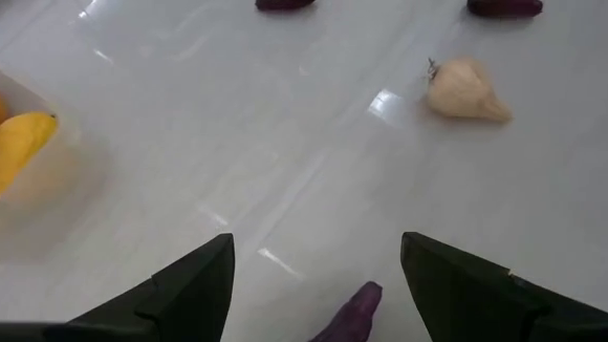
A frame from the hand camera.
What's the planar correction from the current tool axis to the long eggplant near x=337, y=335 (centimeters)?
The alignment correction needed for the long eggplant near x=337, y=335 in the gripper's own frame is 2.2 centimeters to the right and 10.0 centimeters down.

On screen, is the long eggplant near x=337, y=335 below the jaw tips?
Yes.

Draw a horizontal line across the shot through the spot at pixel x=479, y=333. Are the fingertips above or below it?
In the shot, the fingertips are above the spot at pixel x=479, y=333.

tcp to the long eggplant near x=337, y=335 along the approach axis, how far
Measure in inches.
The long eggplant near x=337, y=335 lies ahead of the gripper tips, along the gripper axis, by 2.8 inches.

